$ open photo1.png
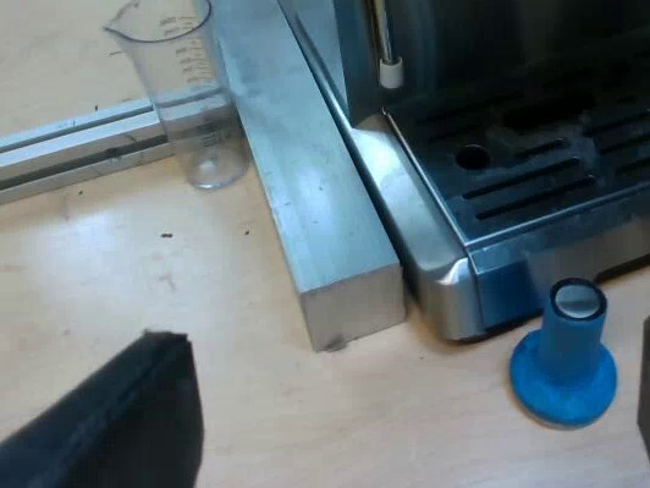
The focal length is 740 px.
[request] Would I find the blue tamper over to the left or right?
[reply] right
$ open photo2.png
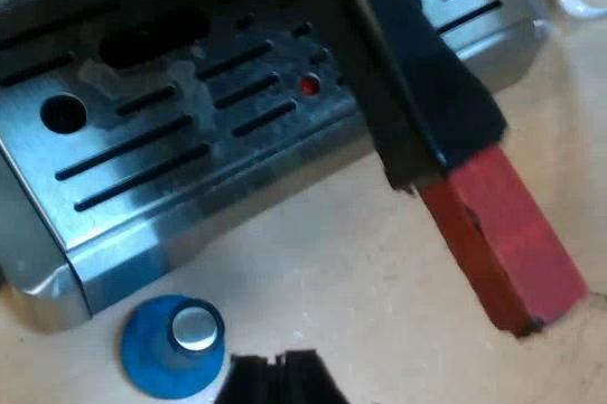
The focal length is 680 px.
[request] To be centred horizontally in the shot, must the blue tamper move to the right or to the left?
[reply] right
